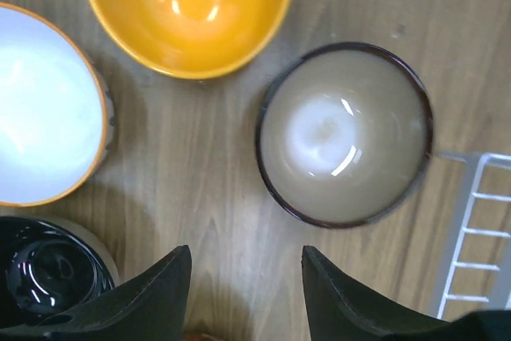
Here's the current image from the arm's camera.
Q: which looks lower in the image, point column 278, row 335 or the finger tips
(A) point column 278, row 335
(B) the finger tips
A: (A)
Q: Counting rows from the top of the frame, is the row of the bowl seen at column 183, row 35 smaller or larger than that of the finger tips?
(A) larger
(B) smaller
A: (B)
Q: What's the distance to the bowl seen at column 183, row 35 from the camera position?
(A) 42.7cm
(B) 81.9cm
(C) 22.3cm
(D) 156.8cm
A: (C)
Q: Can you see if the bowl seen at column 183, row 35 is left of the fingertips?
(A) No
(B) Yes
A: (B)
